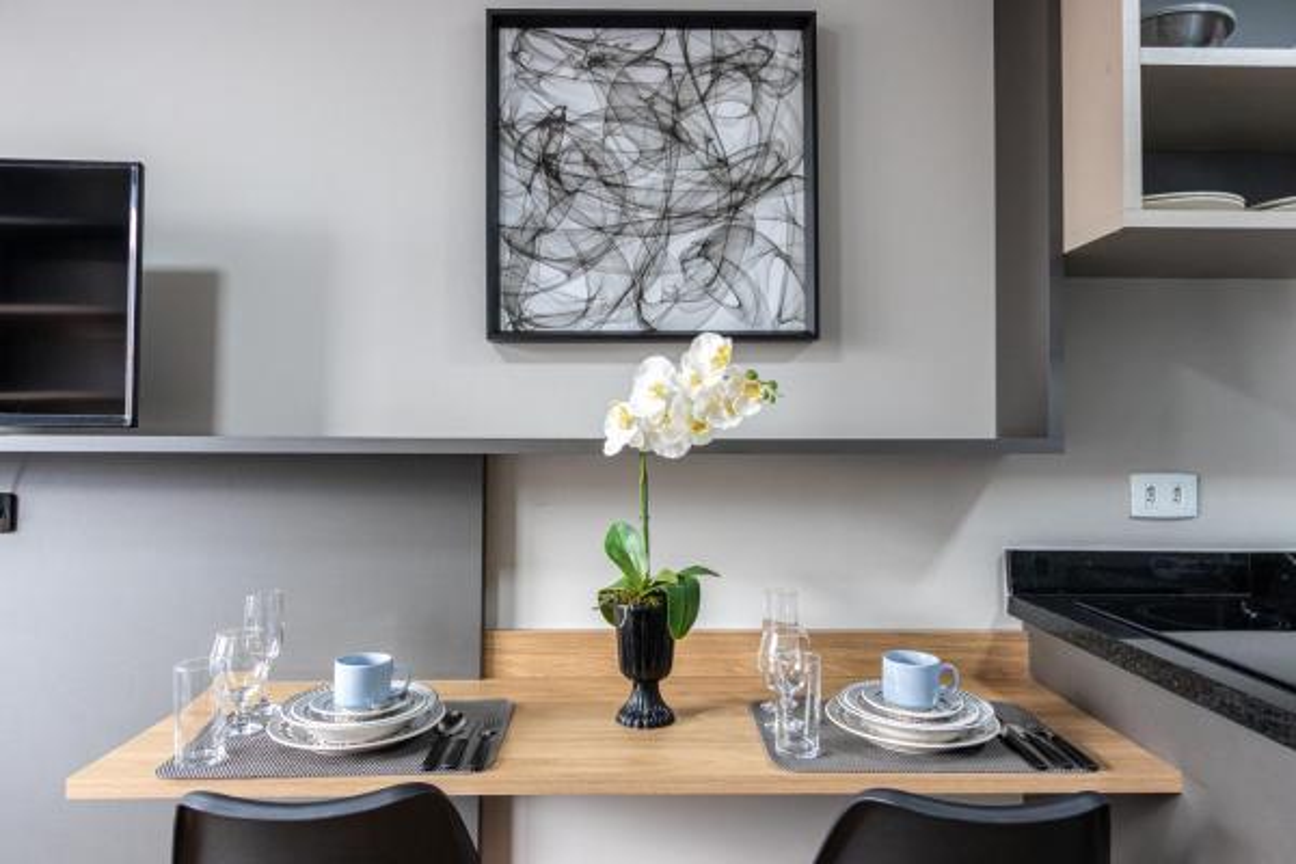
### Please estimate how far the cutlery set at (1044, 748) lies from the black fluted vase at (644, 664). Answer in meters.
0.58 m

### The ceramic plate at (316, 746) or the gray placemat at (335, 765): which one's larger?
The gray placemat

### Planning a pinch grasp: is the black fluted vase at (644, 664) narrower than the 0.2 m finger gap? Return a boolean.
True

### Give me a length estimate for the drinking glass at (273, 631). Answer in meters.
0.21 m

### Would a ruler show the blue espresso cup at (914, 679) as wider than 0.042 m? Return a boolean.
True

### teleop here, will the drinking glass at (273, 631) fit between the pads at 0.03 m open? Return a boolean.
False

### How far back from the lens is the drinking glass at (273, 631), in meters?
1.45 m

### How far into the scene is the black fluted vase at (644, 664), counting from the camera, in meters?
1.39 m

